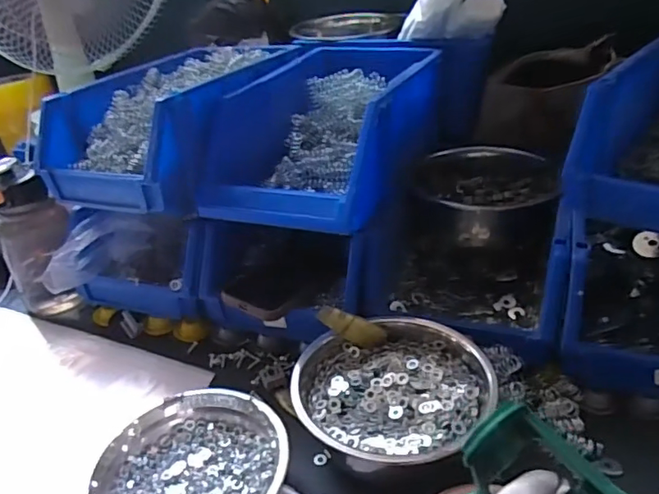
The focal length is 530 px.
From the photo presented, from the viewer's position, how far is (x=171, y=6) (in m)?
1.009

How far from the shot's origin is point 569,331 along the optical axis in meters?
0.518

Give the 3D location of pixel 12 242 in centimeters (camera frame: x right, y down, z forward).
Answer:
(-43.2, -0.6, 72.7)

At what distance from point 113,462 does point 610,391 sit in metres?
0.478

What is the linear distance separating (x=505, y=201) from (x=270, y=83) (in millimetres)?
339

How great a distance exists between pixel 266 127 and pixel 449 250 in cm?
30.2

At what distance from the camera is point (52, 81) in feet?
3.460

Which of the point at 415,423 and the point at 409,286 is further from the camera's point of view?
the point at 409,286

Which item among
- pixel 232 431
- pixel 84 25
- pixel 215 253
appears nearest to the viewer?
pixel 232 431

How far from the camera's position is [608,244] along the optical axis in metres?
0.774

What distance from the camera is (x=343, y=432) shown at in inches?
18.33

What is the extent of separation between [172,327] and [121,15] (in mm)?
655

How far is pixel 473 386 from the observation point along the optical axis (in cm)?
49.2

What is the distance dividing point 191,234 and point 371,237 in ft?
0.723

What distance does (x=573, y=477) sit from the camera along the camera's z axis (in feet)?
0.874

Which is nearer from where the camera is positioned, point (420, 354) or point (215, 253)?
point (420, 354)

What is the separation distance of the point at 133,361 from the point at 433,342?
365 mm

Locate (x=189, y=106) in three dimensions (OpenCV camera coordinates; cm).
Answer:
(-15.8, -16.0, 60.4)

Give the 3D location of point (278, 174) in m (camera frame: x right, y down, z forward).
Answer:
(-0.067, -0.096, 0.700)

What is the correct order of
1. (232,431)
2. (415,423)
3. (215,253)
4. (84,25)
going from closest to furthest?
1. (415,423)
2. (232,431)
3. (215,253)
4. (84,25)

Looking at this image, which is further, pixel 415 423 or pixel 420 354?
pixel 420 354

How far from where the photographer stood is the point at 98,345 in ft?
2.267

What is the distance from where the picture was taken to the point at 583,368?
51.8 centimetres
